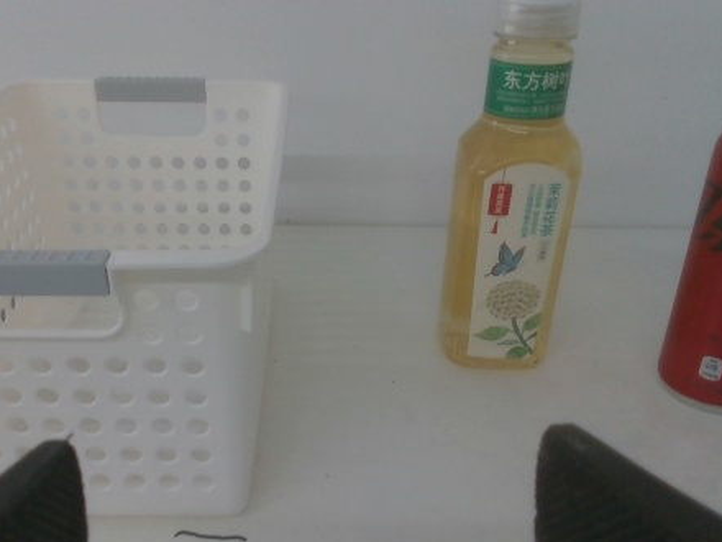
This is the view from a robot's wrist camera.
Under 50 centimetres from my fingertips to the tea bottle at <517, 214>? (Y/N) Y
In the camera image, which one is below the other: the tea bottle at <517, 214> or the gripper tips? the gripper tips
